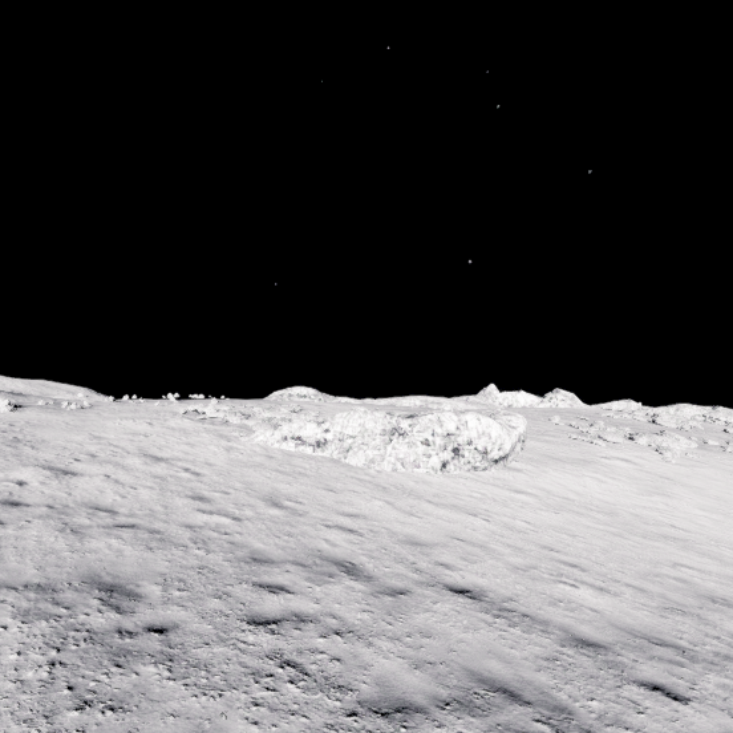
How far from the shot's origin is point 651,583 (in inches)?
417

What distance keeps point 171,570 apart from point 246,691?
10.7ft

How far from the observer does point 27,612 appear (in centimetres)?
519

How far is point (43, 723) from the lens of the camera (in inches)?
142

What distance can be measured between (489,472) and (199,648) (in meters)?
15.8

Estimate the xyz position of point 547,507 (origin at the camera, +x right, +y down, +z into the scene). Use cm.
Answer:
(657, 522, 1567)

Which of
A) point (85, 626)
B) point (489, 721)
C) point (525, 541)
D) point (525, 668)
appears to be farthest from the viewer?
point (525, 541)

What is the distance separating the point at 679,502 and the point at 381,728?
771 inches

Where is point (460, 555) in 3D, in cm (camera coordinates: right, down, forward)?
(221, 455, 1016)

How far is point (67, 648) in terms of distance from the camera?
4646mm

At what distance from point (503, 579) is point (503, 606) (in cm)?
129

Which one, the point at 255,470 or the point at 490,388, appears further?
the point at 490,388

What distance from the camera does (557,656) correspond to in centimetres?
646

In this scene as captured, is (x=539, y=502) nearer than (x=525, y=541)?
No

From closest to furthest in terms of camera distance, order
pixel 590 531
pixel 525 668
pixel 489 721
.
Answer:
pixel 489 721
pixel 525 668
pixel 590 531

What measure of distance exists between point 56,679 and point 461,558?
8.03 metres

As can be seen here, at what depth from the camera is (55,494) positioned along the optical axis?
10016 mm

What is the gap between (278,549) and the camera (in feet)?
28.9

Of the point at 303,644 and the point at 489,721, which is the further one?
the point at 303,644

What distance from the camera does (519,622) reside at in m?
7.43

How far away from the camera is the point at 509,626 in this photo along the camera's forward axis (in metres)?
7.20

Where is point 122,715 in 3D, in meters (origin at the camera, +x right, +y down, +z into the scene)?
(-2.26, 3.25, 3.86)

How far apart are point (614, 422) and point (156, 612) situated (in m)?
36.5
